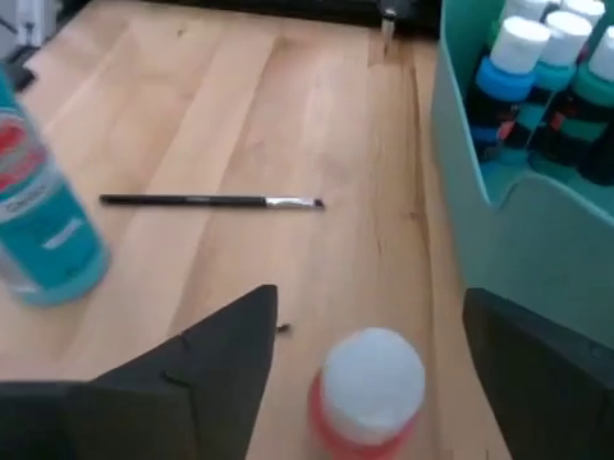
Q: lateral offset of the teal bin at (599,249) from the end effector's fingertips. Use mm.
With respect to the gripper tips, the lateral displacement of the teal bin at (599,249) is 71 millimetres to the right.

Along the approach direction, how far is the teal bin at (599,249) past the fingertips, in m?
Along the gripper's pointing direction, the teal bin at (599,249) lies ahead of the fingertips by 0.023 metres.

